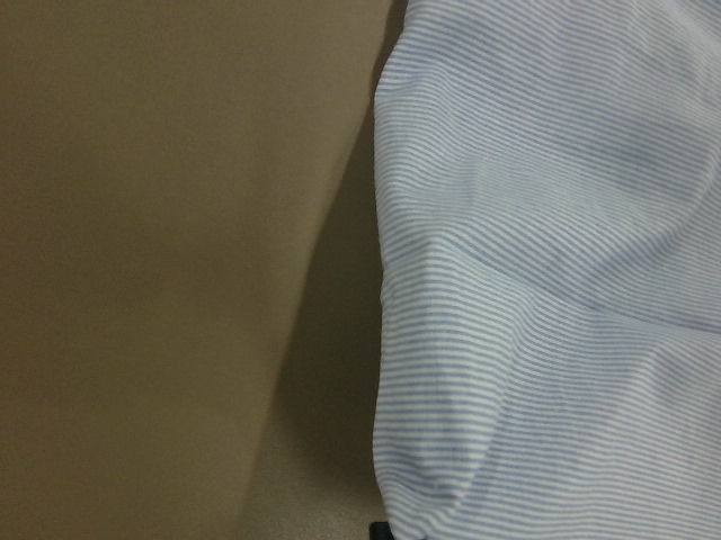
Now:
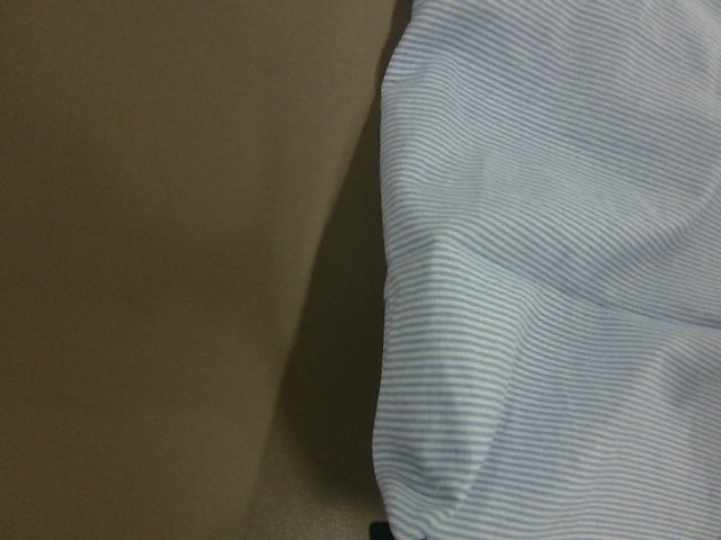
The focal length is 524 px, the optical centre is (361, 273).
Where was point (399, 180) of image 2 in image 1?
[393, 185]
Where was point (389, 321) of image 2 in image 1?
[386, 323]
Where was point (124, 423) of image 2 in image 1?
[124, 423]
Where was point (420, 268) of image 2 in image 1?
[416, 269]
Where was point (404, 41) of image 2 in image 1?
[397, 51]
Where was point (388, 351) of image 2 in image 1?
[385, 353]
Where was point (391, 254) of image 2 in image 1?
[387, 258]
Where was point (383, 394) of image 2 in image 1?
[382, 395]
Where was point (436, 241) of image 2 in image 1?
[430, 243]
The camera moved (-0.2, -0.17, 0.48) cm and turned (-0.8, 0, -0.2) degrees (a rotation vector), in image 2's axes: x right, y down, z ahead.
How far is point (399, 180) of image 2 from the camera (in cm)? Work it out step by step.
Match in image 1: (393, 185)
Lens distortion: small
With the camera's turn undone = (393, 185) rotated by (0.8, 0, 0.2) degrees = (393, 178)
Shift in x = 393 - 399 = -6 px, too small to triangulate
Depth by eye ≈ 19.2 cm
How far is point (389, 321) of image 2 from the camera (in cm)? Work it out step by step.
Match in image 1: (386, 323)
Lens distortion: small
With the camera's turn undone = (386, 323) rotated by (0.8, 0, 0.2) degrees = (386, 316)
Shift in y = 316 - 321 = -5 px, too small to triangulate
Depth by eye ≈ 18.0 cm
